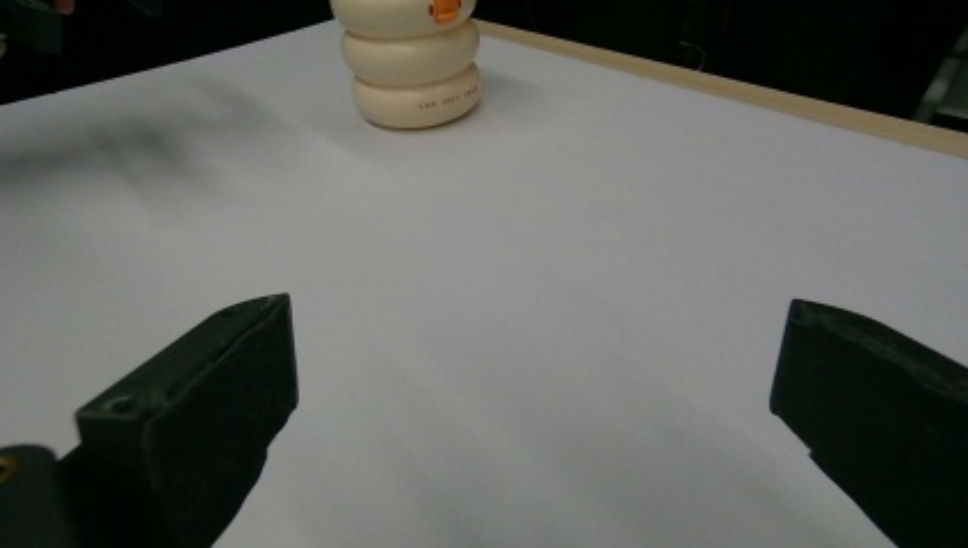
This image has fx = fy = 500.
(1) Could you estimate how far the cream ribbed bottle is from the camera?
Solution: ~0.345 m
